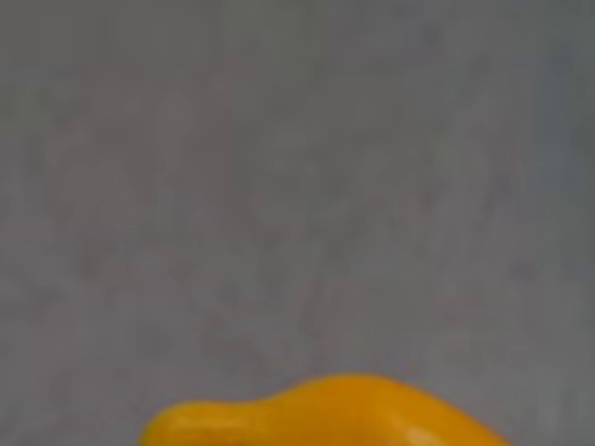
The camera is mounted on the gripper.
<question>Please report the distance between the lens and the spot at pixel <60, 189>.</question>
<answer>roughly 52.0 cm</answer>
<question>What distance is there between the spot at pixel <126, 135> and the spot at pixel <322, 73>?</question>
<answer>roughly 11.4 cm</answer>
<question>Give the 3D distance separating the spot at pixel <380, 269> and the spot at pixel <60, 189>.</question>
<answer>roughly 20.3 cm</answer>
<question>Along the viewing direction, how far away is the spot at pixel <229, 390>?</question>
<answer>roughly 59.9 cm</answer>
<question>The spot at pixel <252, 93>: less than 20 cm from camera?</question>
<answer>no</answer>
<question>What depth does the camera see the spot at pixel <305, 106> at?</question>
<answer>roughly 56.3 cm</answer>
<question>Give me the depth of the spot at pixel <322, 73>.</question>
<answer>roughly 56.1 cm</answer>
